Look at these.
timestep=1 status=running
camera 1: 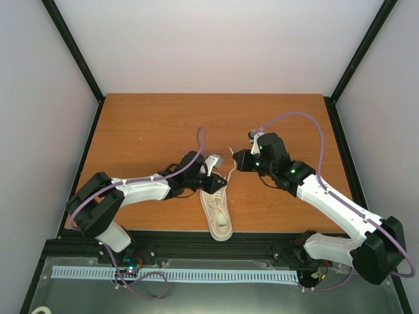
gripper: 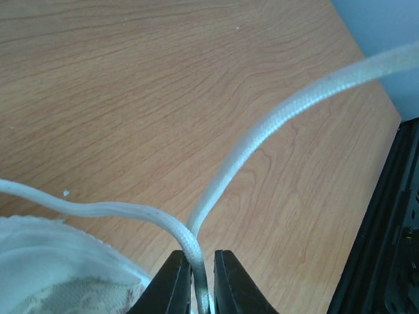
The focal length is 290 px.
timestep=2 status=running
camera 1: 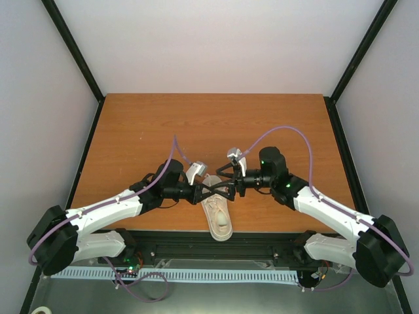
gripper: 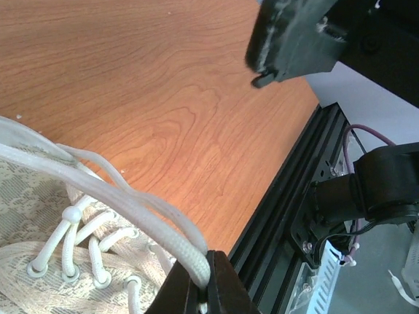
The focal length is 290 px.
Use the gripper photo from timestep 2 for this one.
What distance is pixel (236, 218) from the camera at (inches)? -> It's about 12.4 inches away.
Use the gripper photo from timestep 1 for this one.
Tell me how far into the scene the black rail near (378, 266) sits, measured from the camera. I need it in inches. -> Its depth is about 12.2 inches.
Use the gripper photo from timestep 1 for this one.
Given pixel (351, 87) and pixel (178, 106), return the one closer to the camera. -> Pixel (178, 106) is closer to the camera.
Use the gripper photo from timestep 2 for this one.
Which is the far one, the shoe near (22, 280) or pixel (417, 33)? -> It's the shoe near (22, 280).
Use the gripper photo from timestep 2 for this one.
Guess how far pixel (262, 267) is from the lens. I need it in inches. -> Pixel (262, 267) sits about 12.4 inches away.
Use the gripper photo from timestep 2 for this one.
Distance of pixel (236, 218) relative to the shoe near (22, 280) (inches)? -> About 8.7 inches apart.
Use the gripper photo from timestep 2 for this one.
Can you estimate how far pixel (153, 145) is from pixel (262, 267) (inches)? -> I'd say 7.1 inches.
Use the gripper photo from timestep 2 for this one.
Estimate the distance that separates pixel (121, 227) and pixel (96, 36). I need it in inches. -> roughly 7.9 inches
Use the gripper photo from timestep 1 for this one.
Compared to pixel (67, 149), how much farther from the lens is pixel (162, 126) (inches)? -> It's 1.7 inches deeper.
